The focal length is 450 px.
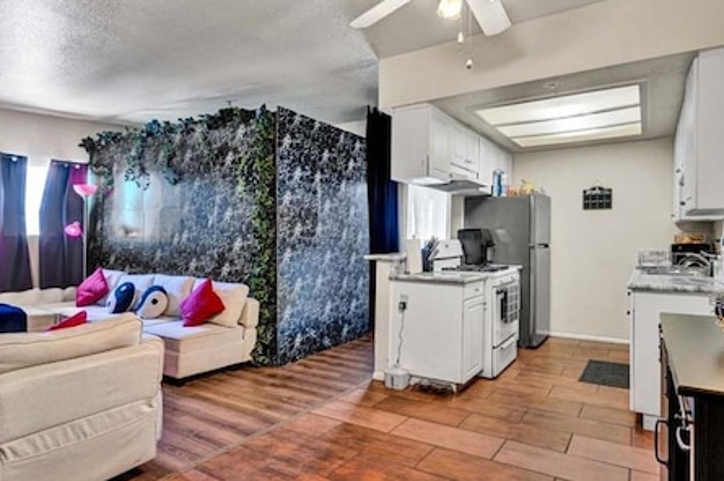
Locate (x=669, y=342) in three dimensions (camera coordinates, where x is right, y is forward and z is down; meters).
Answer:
(0.96, 1.42, 0.32)

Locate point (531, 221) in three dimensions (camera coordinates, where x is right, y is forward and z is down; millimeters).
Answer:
(1834, 4937, -201)

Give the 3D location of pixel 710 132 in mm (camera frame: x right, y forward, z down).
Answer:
(1954, 2568, -606)

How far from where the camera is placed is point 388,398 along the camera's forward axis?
11.2ft

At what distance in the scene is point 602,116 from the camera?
4190mm

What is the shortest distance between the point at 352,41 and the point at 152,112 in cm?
346

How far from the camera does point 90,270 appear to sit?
6.27m

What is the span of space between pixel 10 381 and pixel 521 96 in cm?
352

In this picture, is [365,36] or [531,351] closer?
[365,36]

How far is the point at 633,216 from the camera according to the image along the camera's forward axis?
5148 millimetres

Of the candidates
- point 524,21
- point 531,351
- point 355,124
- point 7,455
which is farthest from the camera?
point 355,124

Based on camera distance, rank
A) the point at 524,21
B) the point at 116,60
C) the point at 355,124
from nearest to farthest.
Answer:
the point at 524,21 < the point at 116,60 < the point at 355,124

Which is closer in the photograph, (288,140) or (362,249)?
(288,140)

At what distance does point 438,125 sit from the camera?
3.79 m

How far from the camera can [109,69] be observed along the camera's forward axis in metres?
4.16

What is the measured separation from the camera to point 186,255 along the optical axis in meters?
5.00

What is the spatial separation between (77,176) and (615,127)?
6588 mm

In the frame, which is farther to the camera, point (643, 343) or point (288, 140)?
point (288, 140)

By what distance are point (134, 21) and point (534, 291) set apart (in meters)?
4.44

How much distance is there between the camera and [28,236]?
570 centimetres

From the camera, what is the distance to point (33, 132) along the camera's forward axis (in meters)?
5.76

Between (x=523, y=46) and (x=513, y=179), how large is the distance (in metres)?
2.90

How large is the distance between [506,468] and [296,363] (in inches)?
98.8
